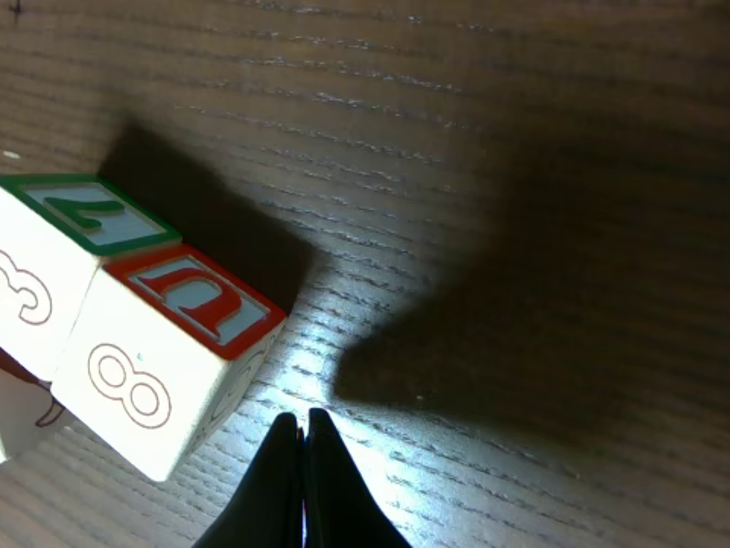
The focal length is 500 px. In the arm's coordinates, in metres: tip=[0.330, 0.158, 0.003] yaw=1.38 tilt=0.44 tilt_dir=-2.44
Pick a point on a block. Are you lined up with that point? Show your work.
Block: pixel (178, 328)
Spot straight below the gripper: (317, 419)
Offset right in the image ≈ -0.015 m
Offset up in the image ≈ 0.027 m
Image right, in the arm's axes = (cos(yaw), sin(yaw)) = (cos(1.38), sin(1.38)) = (0.190, 0.982)
Image up, in the arm's axes = (-sin(yaw), cos(yaw)) = (-0.982, 0.190)
Move = offset right × image right + offset up × image up = -0.015 × (0.190, 0.982) + 0.027 × (-0.982, 0.190) = (-0.029, -0.010) m
New position = tip + move = (0.330, 0.158) + (-0.029, -0.010) = (0.301, 0.148) m
Distance to move = √((-0.029)² + (-0.010)²) = 0.031 m
Lined up (within 0.02 m)? 0.031 ≥ 0.02, so no
